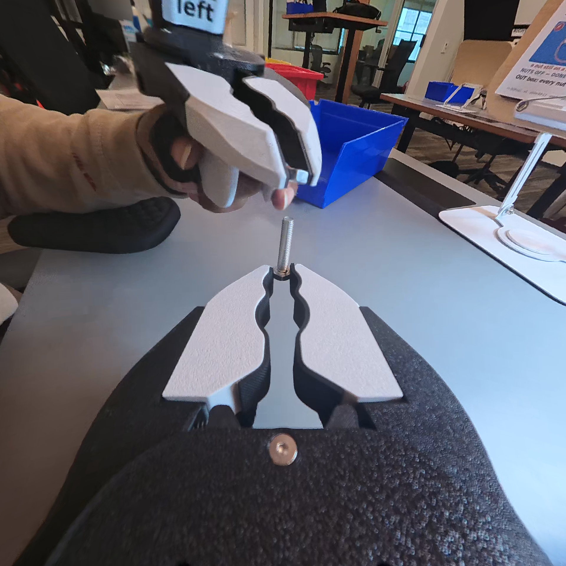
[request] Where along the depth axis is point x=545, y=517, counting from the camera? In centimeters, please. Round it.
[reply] ~14 cm.
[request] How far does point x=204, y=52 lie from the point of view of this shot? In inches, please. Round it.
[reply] ~5 in.
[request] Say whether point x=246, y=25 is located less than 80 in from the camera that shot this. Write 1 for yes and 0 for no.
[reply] 0
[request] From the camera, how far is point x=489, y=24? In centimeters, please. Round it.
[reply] ~133 cm.
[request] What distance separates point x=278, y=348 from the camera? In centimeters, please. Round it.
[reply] ~21 cm.
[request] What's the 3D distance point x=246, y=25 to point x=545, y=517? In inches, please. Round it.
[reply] ~287 in.
